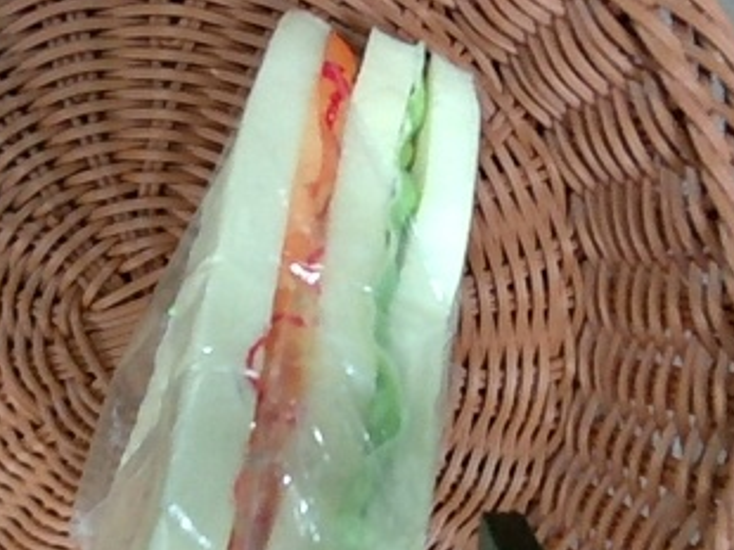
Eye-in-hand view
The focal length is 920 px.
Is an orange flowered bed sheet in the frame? no
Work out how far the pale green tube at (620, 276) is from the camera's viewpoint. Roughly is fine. I don't see the pale green tube anywhere in the frame.
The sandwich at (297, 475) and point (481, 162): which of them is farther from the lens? Point (481, 162) is further away.
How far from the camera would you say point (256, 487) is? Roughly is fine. I'd say 0.15 m.
